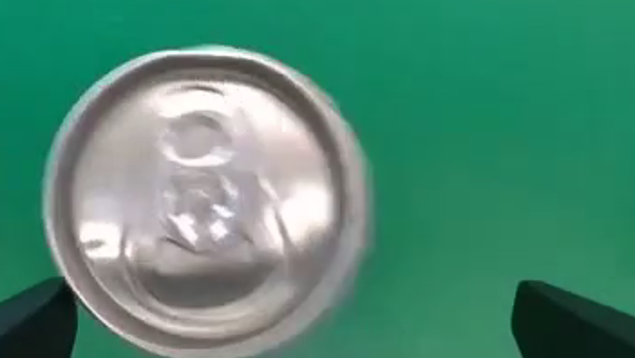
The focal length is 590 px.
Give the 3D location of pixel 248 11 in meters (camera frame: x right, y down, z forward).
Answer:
(-0.026, -0.063, 0.221)

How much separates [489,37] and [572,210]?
70 mm

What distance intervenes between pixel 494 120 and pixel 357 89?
0.167 ft

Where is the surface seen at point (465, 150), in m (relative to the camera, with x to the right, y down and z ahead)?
(0.053, -0.010, 0.222)

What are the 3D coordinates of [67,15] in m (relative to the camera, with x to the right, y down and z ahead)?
(-0.095, -0.062, 0.214)

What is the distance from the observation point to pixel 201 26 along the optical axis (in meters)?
0.22

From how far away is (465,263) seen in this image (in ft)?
0.73

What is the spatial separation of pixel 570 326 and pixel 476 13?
0.516 ft

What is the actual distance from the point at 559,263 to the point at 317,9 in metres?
0.13

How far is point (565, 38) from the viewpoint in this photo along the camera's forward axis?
22.8 cm

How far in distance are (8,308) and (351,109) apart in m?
0.16

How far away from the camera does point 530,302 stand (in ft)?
0.35

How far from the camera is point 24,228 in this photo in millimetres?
208

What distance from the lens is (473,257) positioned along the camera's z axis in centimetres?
22.3

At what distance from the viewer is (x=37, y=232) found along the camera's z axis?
0.682 ft

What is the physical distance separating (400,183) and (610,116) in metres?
0.08

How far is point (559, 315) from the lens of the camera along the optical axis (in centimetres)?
9.7

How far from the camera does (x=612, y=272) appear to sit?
22.8cm
